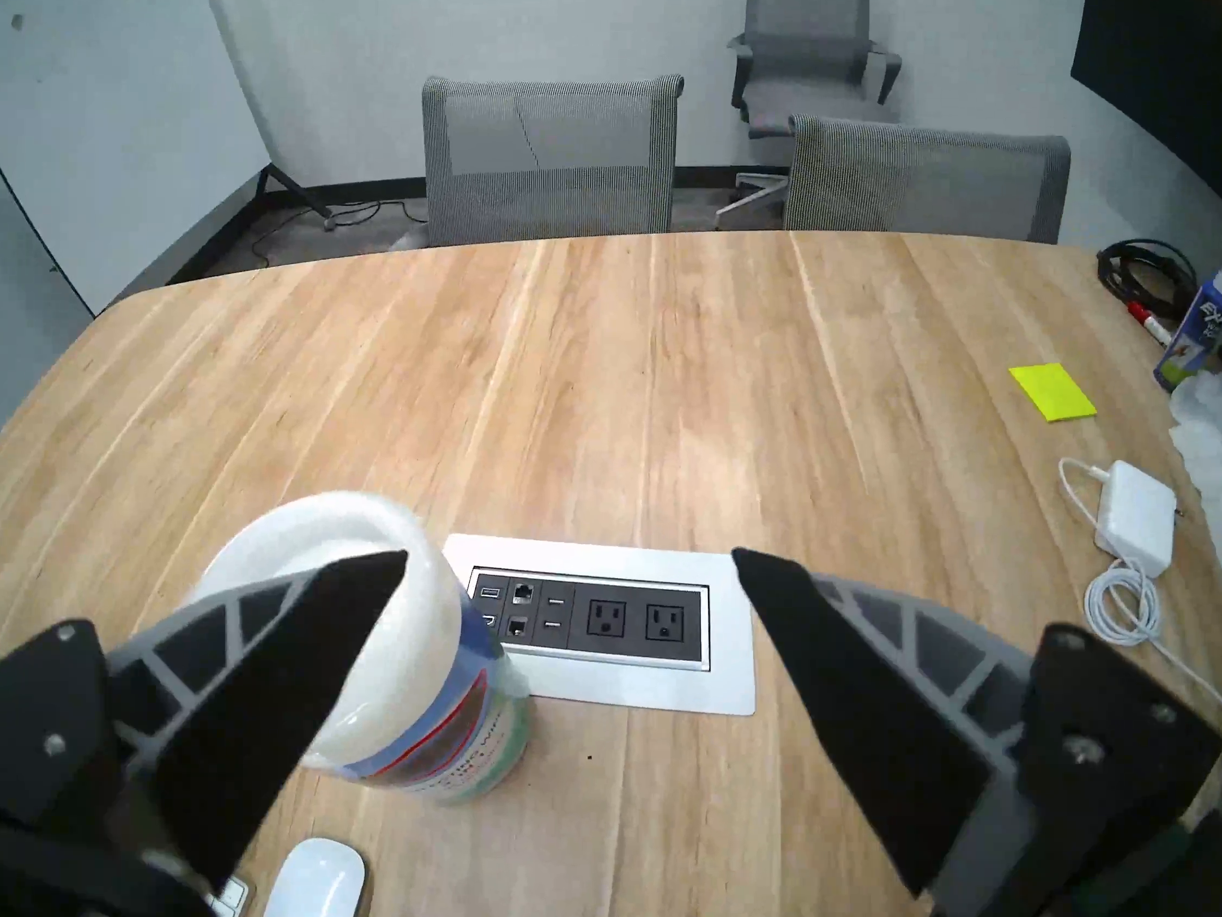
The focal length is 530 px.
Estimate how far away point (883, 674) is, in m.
0.07
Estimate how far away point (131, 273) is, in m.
1.74
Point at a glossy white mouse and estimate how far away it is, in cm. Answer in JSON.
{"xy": [315, 896], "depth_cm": 26.3}
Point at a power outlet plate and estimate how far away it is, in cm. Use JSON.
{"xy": [683, 652], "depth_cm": 36.6}
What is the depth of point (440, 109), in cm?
86.9
